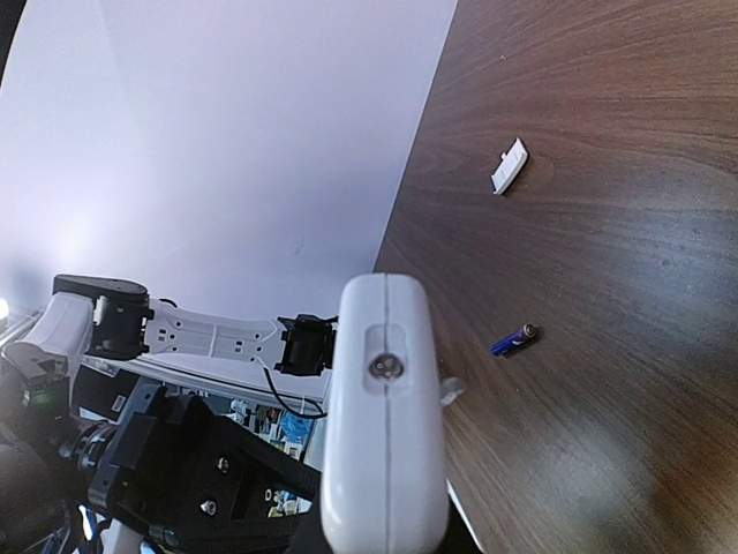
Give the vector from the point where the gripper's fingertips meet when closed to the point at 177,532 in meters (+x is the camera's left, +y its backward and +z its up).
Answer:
(0.079, -0.024, -0.046)

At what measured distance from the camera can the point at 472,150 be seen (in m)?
0.43

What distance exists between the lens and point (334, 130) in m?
0.70

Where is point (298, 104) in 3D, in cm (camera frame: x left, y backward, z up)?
(14.4, -68.0, 31.9)

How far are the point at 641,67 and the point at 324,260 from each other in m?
0.65

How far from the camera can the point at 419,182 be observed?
595mm

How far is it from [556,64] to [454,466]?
0.36m

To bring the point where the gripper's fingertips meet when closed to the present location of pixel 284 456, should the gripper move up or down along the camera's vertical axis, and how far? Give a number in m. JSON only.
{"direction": "down", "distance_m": 0.026}

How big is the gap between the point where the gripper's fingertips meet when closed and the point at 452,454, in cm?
25.4

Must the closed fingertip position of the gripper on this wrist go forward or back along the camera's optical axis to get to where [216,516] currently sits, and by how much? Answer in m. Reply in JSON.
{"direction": "forward", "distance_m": 0.039}

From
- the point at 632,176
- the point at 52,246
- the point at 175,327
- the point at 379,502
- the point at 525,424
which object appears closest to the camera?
the point at 379,502

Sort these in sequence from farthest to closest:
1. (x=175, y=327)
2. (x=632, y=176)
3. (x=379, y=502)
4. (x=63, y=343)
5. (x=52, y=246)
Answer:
(x=52, y=246) → (x=175, y=327) → (x=63, y=343) → (x=632, y=176) → (x=379, y=502)

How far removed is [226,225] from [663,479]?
0.75m

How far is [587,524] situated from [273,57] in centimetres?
79.4

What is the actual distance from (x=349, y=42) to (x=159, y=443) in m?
0.74

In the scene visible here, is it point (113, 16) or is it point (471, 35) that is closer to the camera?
point (471, 35)

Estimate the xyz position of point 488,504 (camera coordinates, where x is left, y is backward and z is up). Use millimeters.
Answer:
(-84, -246, -169)

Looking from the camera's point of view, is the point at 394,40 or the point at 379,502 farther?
the point at 394,40

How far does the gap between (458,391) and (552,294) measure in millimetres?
133

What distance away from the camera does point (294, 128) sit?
691 mm

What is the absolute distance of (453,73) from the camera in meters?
0.55

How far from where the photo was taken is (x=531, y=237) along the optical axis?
11.38 inches

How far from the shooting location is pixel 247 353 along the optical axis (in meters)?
0.50

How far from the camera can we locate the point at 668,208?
0.546 ft

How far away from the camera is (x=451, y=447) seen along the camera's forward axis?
0.32 m

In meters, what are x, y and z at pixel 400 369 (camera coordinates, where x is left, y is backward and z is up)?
(-0.004, -0.061, -0.015)

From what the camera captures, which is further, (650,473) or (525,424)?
(525,424)
